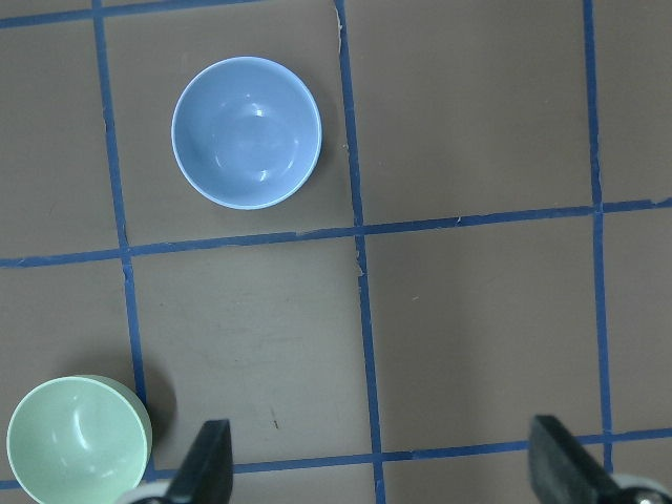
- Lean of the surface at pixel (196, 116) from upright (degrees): 31°
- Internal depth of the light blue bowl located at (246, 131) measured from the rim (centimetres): 4.5cm
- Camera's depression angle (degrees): 86°
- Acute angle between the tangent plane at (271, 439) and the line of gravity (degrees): 90°
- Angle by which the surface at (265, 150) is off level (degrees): 1°
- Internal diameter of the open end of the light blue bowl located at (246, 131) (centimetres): 12.6cm
